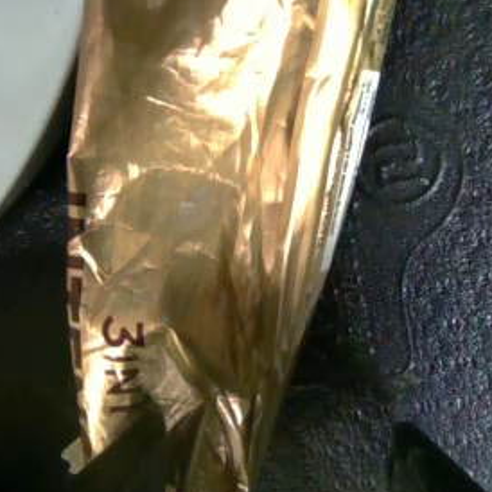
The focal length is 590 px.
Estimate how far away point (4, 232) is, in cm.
11.8
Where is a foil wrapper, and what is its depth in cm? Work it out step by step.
Pixel: (237, 0)
Opposite edges: (71, 214), (335, 240)
Size in the image = √((335 - 71)² + (240 - 214)²) = 265 px
Real size ≈ 4.0 cm
Distance = focal length × real size / size in the image = 590 × 4.0 / 265 = 8.9 cm
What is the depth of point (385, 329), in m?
0.099
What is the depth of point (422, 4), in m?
0.089
